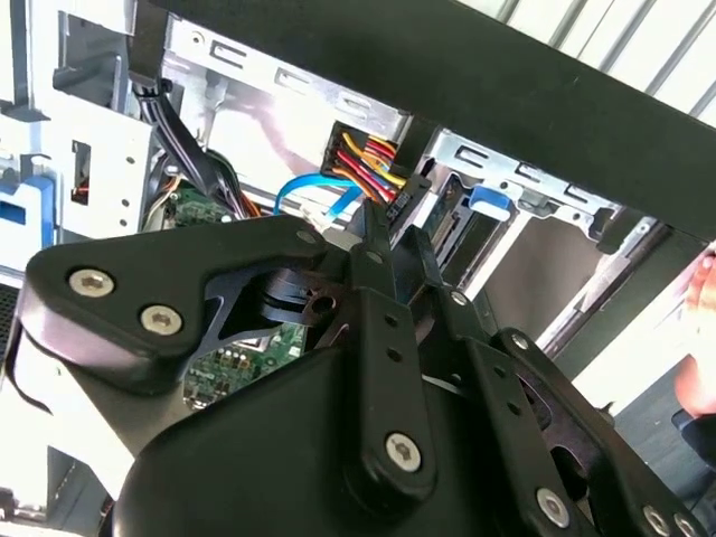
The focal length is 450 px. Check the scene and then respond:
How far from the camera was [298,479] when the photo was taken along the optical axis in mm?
63

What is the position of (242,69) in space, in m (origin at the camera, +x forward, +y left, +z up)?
(0.146, 0.038, 0.065)

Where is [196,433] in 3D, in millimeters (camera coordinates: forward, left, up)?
(63, 23, -24)

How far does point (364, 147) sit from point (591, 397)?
1.470 feet

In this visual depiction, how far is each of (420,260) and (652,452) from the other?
2306 millimetres

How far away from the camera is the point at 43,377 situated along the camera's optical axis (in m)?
0.07

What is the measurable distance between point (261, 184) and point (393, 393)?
300mm

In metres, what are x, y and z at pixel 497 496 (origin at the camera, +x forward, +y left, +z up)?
(0.072, -0.023, -0.038)

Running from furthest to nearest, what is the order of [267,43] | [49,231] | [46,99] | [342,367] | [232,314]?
[49,231], [46,99], [267,43], [232,314], [342,367]

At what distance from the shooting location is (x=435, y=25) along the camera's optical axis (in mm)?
134

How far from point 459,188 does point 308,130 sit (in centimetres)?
17.2

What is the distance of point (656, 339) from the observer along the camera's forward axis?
434mm

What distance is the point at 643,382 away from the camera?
47.1 centimetres

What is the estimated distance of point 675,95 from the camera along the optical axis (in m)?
0.31

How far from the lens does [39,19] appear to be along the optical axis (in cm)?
14.7

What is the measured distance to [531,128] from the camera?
15.0 cm

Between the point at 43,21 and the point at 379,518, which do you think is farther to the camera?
the point at 43,21

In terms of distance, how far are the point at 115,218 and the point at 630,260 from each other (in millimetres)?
218

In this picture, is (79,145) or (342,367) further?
(79,145)

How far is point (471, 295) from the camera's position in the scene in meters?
0.21

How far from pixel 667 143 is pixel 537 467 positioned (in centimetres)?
13.3

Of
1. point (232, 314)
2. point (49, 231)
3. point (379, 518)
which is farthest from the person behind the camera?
point (49, 231)

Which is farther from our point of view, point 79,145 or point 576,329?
point 576,329
